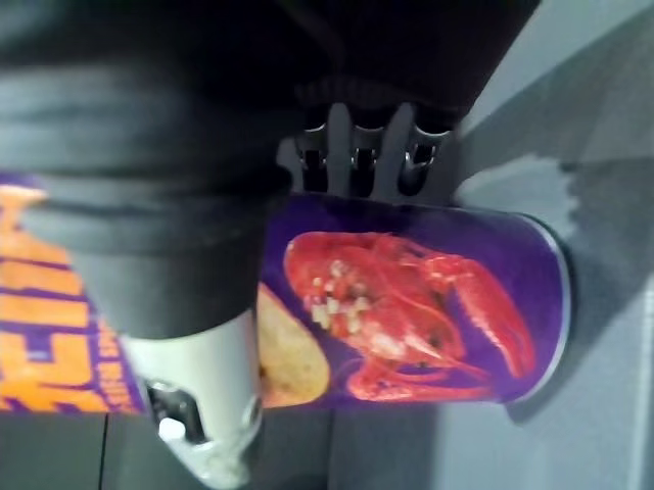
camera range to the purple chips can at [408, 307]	83 millimeters
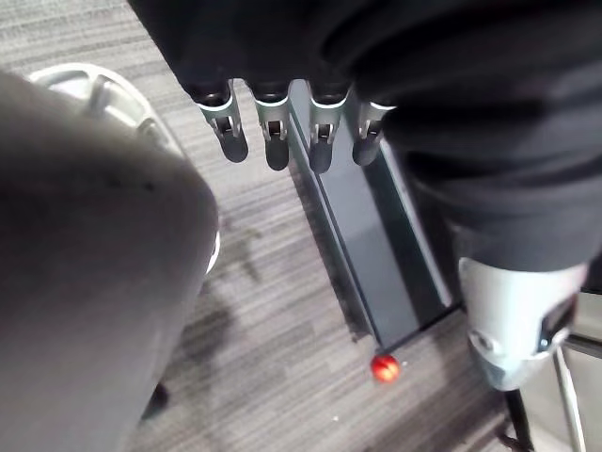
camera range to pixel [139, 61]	520 millimeters
